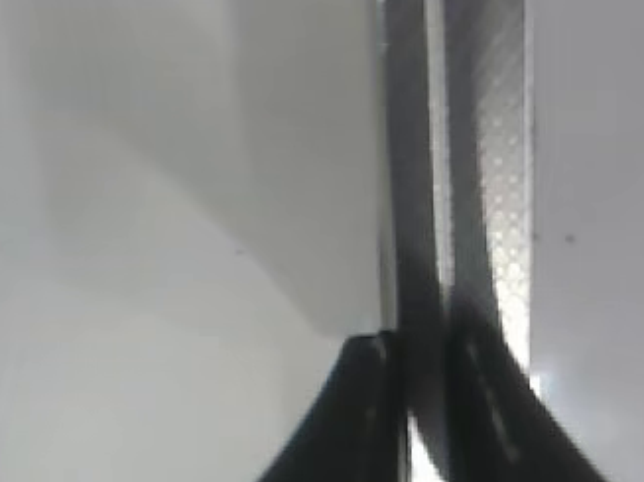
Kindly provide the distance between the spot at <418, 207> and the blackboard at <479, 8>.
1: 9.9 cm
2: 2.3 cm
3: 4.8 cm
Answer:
2: 2.3 cm
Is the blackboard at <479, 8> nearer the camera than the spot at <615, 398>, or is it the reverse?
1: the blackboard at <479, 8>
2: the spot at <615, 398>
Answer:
1: the blackboard at <479, 8>
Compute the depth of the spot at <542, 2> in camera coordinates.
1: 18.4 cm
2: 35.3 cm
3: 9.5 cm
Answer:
3: 9.5 cm
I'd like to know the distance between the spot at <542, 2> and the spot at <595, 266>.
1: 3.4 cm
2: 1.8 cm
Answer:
1: 3.4 cm
